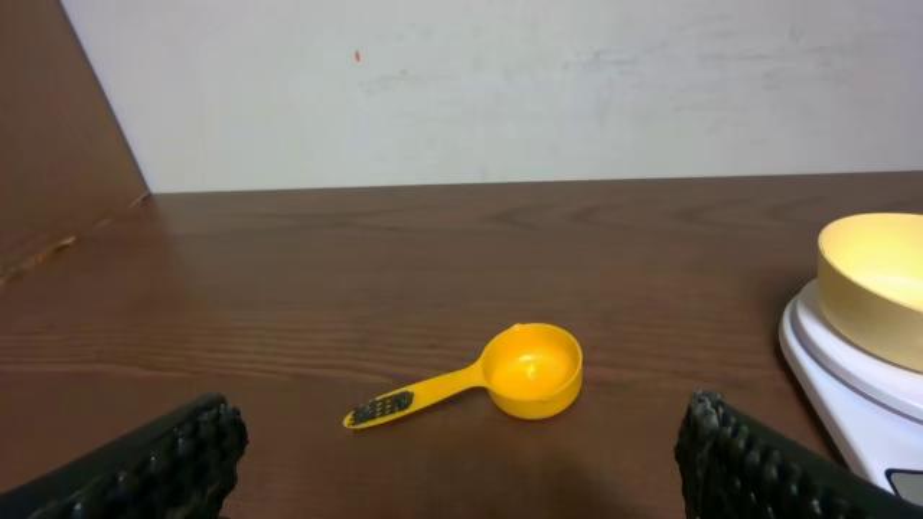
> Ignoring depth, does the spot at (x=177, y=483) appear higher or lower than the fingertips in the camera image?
lower
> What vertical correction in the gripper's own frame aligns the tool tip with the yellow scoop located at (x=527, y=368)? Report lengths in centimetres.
down: 13.8
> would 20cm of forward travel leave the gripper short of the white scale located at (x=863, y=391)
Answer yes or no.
no
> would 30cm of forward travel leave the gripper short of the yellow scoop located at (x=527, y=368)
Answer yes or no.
no
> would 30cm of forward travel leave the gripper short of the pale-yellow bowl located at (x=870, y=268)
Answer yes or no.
no
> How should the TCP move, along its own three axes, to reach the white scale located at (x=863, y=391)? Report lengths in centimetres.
right: 21.9; down: 10.5; forward: 12.7
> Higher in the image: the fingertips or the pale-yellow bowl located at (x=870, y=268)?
the pale-yellow bowl located at (x=870, y=268)
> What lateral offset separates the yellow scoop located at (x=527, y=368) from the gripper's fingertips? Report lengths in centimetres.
right: 4.3
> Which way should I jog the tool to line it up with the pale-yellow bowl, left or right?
right
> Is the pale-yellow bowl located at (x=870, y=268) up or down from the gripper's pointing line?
down
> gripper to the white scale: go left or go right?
right
